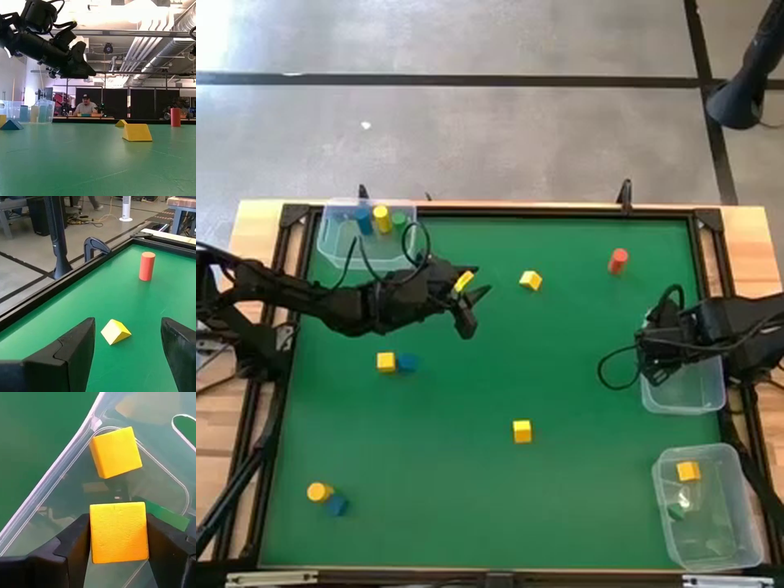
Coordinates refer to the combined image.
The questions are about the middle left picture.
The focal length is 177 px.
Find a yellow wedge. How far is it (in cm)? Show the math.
Location: (116, 331)
Opposite edges: (107, 322), (121, 340)
Size in the image = sqrt((121 - 107)^2 + (340 - 322)^2) = 23 px
Actual size: about 3.6 cm
Distance from the camera = focal length * actual size / size in the image = 177 * 3.6 / 23 = 27.7 cm
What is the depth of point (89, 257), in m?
0.543
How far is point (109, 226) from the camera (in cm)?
344.6
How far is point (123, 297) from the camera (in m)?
0.362
